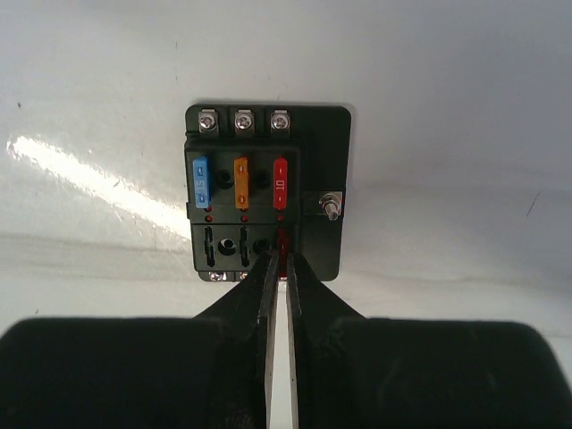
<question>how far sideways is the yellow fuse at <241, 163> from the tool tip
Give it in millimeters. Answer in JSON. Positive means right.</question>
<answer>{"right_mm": -13}</answer>
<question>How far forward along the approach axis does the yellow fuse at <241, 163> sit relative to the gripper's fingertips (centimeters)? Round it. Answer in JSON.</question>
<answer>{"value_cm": 2}</answer>
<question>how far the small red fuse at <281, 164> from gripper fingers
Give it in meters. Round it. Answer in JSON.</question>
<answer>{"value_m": 0.04}</answer>
